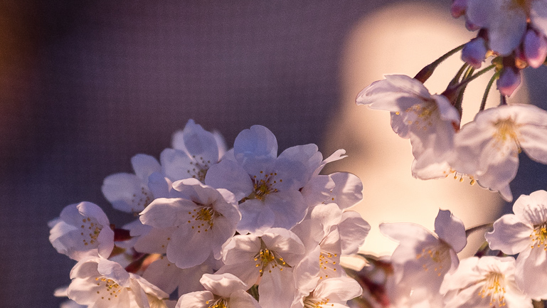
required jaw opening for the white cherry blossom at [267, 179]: 1.6 inches
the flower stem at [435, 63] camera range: 7.8 inches
